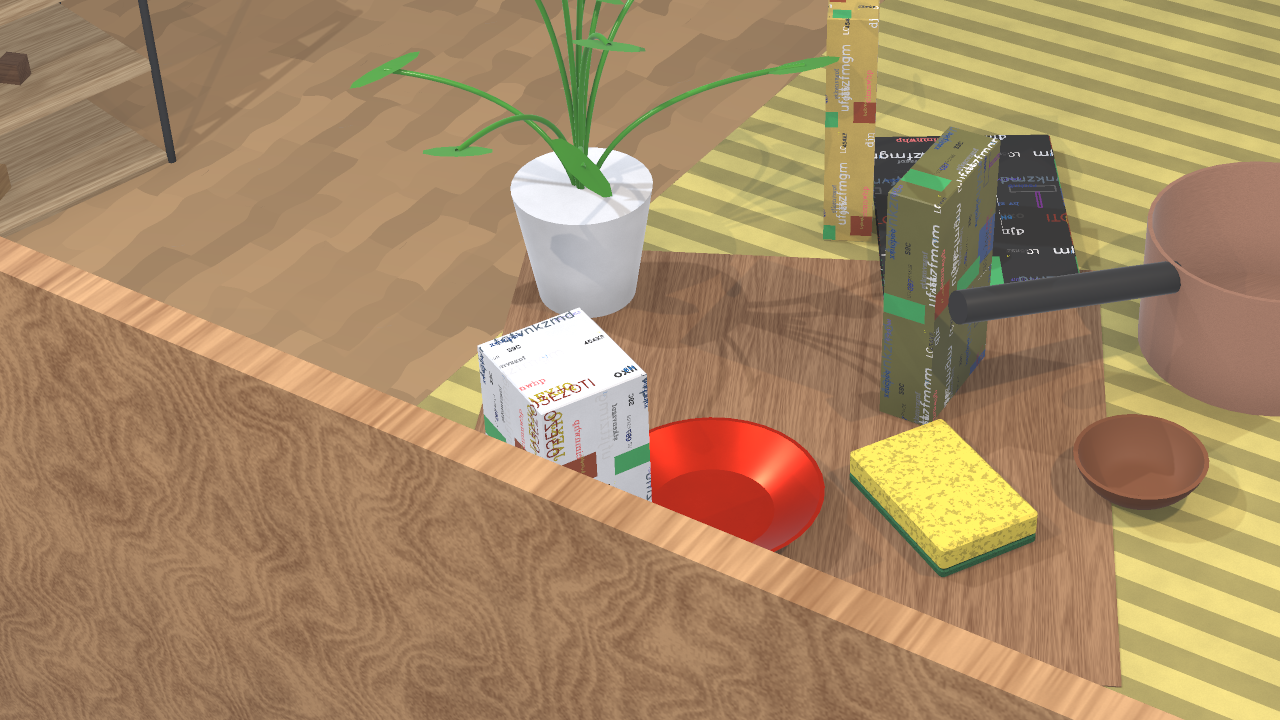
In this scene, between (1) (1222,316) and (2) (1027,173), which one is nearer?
(1) (1222,316)

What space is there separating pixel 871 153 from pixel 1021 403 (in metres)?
0.230

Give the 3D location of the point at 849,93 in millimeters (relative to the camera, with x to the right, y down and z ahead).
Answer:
(149, -190, 1638)

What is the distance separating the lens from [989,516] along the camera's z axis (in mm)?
1427

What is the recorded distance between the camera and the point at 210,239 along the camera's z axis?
290.9cm

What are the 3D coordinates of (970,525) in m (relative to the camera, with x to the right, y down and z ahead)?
(0.205, 0.102, 1.421)

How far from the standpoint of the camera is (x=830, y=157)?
167.2 cm

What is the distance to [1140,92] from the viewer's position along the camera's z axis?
187.2 cm

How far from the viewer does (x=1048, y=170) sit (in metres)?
1.757

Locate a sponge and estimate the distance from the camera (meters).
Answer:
(942,497), 1.443 meters

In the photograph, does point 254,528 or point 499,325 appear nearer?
point 254,528

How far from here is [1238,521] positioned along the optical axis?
145.3cm

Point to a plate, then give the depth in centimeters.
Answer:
(736, 478), 149.5 centimeters

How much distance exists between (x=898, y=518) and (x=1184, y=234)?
0.343m

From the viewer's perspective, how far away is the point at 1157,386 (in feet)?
5.135

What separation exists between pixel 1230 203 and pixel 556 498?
87.3cm

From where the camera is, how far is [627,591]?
35.40 inches

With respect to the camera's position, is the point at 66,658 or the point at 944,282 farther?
the point at 944,282

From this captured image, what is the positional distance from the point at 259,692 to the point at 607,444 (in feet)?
0.872
